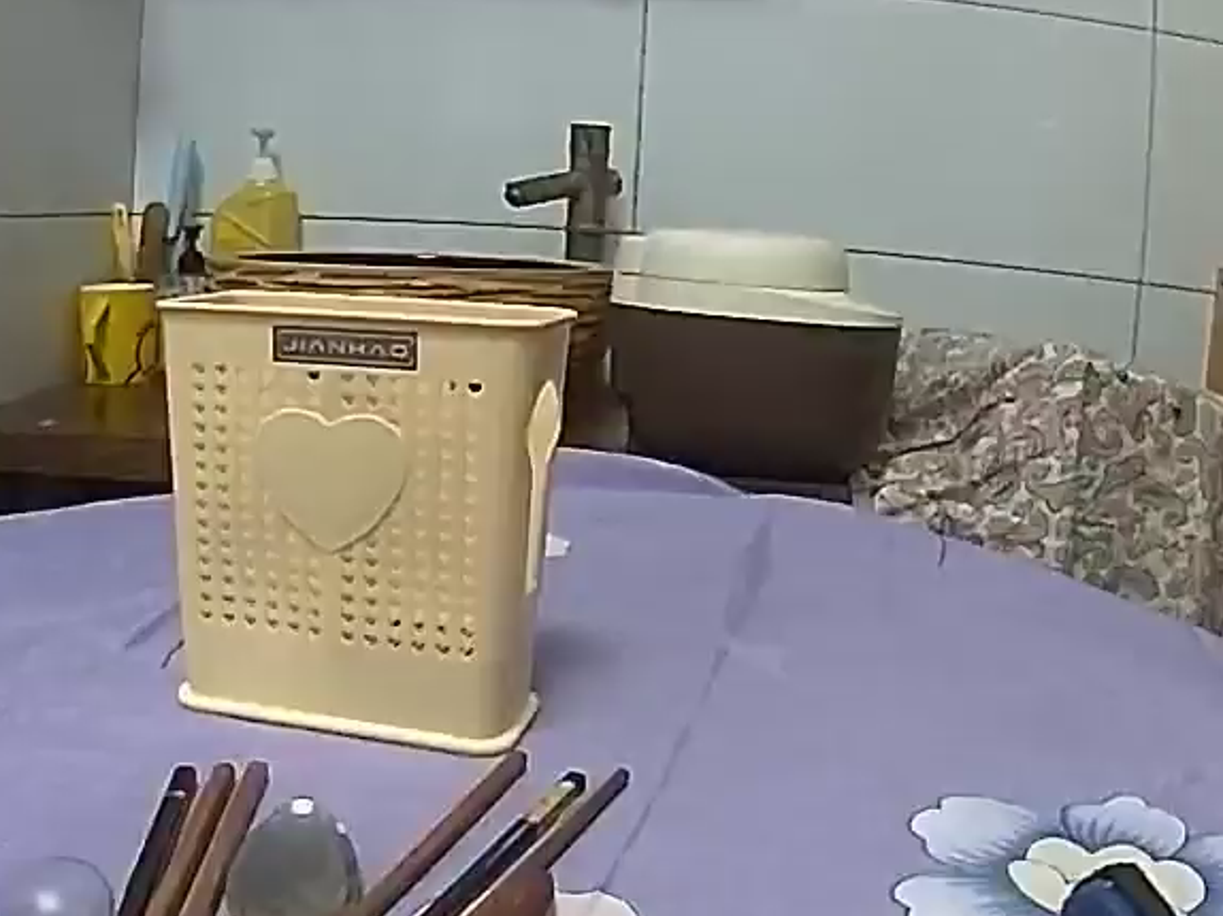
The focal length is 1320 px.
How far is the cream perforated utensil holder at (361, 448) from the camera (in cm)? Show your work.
Actual span: about 13.4 cm
Edge pixels: (176, 497), (543, 533)
Span in pixels = sqrt((543 - 176)^2 + (533 - 497)^2) = 369 px
Depth = focal length * actual span / span in pixels = 1320 * 13.4 / 369 = 47.9 cm
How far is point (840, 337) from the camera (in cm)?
94.9
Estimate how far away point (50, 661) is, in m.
0.516
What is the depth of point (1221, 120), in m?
1.321
